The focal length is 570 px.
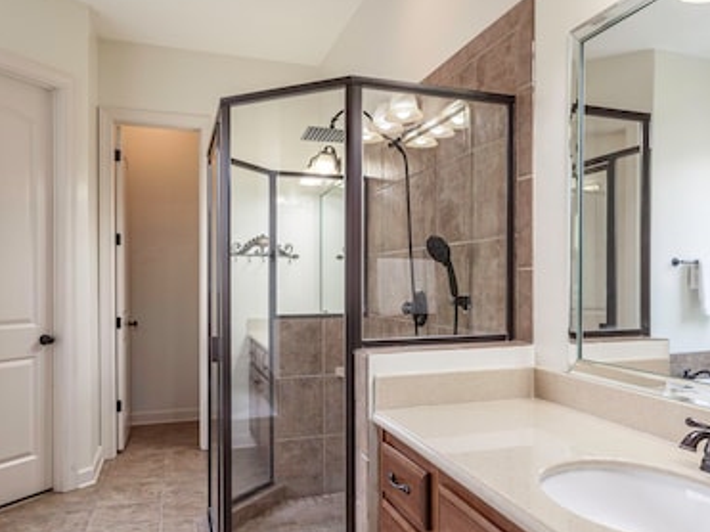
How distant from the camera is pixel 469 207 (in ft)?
7.14

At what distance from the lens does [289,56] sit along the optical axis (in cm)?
442

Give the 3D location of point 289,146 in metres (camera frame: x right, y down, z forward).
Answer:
(-0.27, -0.50, 2.46)

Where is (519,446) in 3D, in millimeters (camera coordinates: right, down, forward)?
(369, 405, 1220)

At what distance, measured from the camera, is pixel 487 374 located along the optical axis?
68.3 inches

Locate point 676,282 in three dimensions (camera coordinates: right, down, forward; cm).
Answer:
(77, 4, 131)

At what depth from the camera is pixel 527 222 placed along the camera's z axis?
1.85 meters

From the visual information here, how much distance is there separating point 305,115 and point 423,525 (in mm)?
1507

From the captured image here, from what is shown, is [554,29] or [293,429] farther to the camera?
[293,429]

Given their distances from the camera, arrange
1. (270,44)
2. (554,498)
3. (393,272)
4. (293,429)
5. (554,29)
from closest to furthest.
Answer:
(554,498) < (554,29) < (393,272) < (293,429) < (270,44)

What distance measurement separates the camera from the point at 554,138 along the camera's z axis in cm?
173

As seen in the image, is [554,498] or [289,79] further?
[289,79]

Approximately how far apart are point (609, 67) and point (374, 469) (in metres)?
1.28

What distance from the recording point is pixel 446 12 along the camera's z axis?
2.41 m

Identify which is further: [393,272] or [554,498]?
[393,272]

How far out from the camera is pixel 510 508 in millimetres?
910

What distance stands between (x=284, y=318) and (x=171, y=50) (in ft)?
8.44

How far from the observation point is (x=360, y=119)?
6.22 ft

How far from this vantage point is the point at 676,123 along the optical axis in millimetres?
1337

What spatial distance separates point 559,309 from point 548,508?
2.97 feet

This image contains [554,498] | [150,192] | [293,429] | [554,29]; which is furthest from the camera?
[150,192]

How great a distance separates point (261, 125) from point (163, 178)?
121 inches

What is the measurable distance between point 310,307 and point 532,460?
1.53 metres
